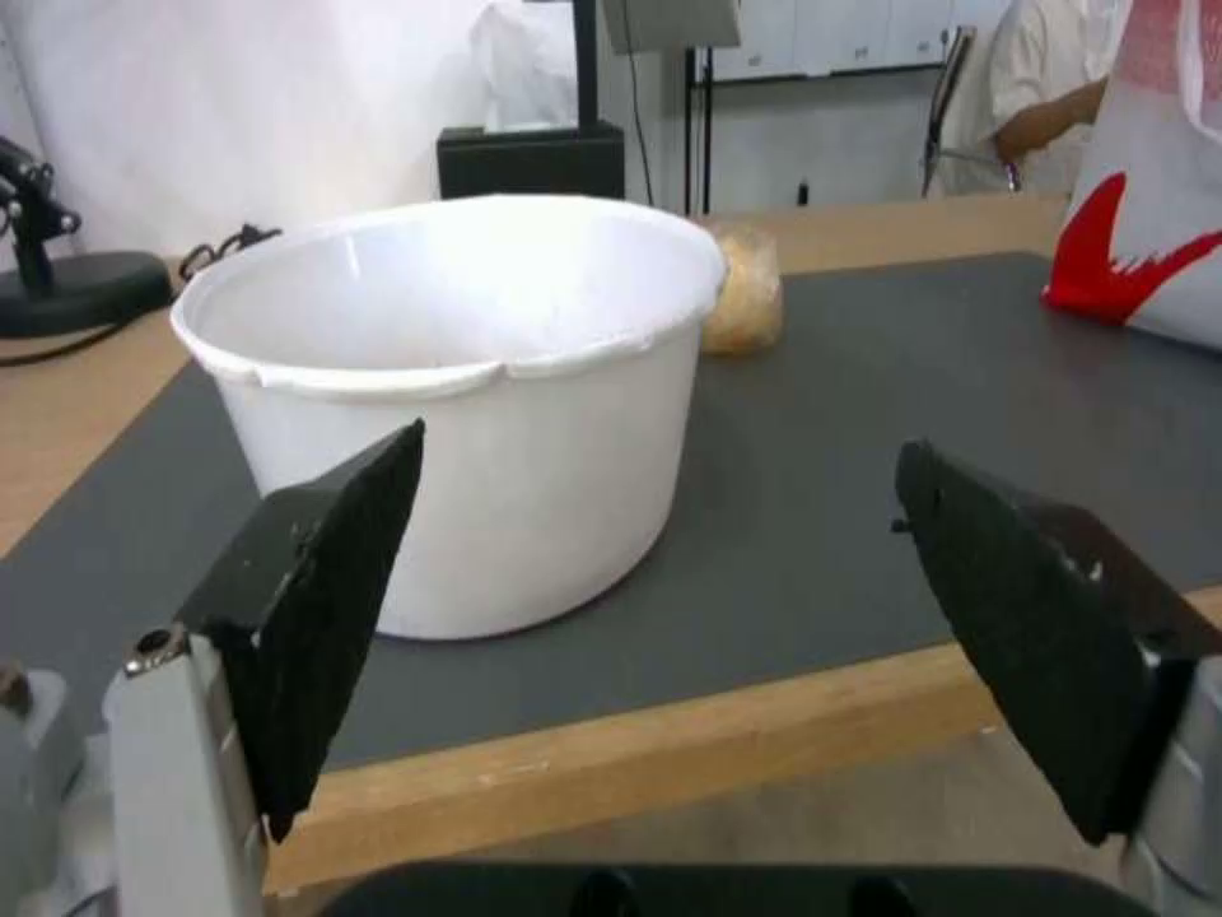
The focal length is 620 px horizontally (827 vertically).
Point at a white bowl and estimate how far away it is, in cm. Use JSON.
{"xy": [458, 383], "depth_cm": 18.1}
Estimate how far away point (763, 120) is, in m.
2.929
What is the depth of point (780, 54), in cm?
272.6
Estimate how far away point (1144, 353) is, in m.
0.432
